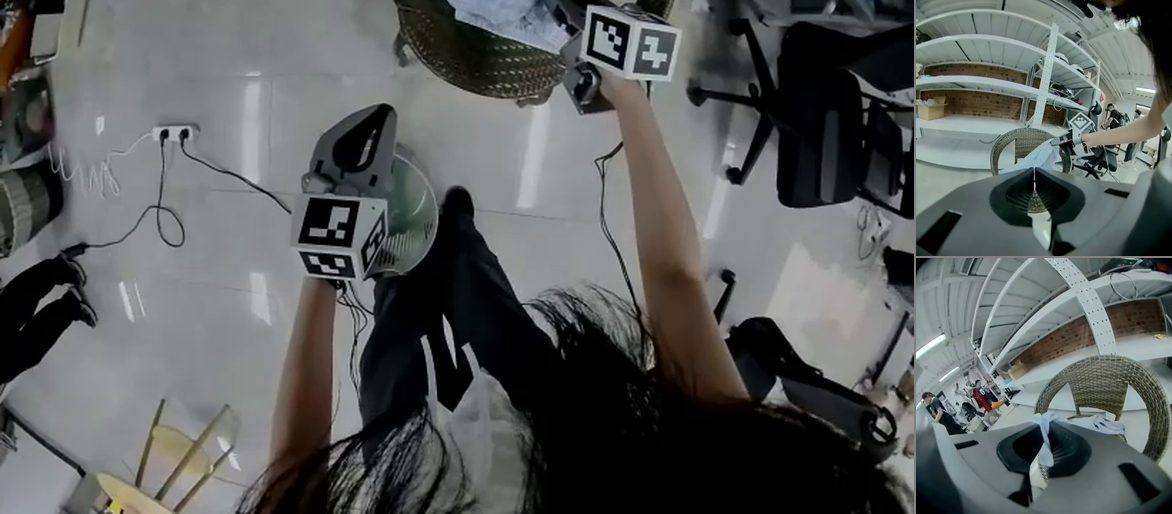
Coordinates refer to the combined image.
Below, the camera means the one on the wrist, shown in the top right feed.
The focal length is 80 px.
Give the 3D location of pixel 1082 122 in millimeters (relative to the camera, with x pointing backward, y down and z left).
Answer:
(-282, -20, -143)

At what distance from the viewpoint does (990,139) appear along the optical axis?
114.7cm

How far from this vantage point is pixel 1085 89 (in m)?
1.415

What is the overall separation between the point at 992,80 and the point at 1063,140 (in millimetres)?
671

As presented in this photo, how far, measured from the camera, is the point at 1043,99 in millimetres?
766

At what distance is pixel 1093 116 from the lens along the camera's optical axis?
1093 mm

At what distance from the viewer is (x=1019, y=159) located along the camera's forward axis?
2.060ft

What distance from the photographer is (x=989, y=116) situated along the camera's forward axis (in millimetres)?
1087

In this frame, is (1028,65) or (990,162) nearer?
(990,162)

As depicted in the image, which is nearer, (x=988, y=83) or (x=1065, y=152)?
(x=1065, y=152)

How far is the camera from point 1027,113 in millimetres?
1382

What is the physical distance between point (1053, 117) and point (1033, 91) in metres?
1.077

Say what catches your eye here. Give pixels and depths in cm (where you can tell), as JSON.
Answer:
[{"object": "chair", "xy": [1017, 144], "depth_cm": 59.5}, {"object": "lifted light blue fabric", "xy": [1038, 157]}]

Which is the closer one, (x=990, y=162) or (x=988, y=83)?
(x=990, y=162)

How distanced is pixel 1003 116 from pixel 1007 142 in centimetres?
84.9

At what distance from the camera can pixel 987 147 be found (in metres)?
0.946

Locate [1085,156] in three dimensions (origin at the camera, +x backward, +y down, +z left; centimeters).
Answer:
(-26.3, 10.0, -15.3)

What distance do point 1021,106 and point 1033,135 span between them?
0.832 metres
